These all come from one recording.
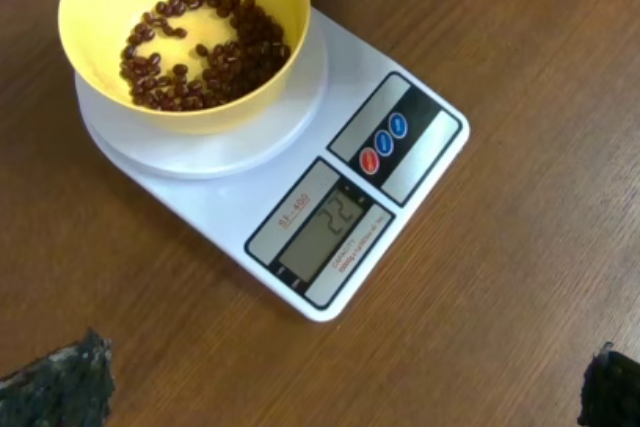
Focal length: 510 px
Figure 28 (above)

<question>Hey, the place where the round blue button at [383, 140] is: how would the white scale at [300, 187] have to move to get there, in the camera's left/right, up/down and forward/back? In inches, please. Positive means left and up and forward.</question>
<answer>-2, 1, 1</answer>
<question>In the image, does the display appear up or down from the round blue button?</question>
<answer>down</answer>
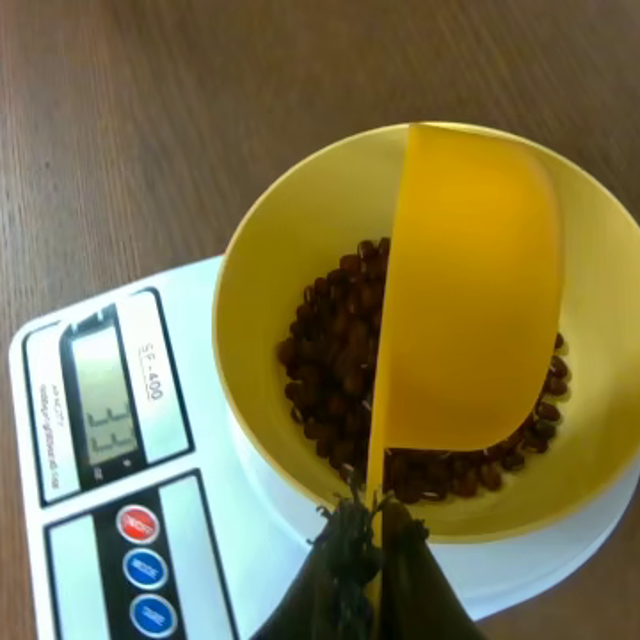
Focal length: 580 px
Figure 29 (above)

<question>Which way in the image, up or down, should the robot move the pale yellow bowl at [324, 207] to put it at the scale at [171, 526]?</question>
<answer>down</answer>
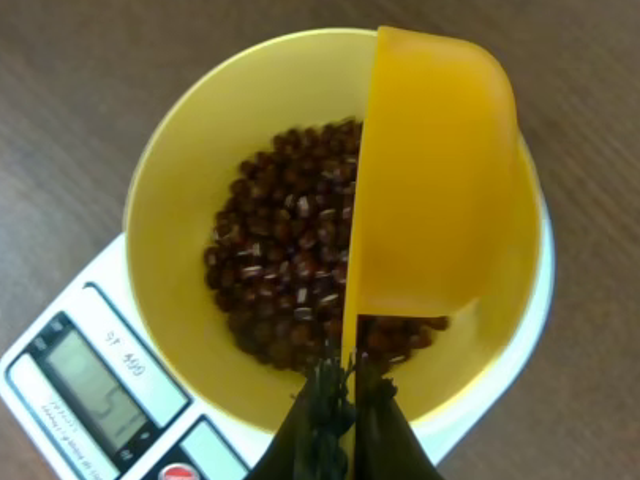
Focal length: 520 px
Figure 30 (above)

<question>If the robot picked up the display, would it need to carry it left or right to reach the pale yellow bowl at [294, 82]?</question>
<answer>right</answer>
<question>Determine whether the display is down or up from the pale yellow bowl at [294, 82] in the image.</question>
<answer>down</answer>
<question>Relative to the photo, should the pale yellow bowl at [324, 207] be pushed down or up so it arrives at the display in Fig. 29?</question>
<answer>down</answer>
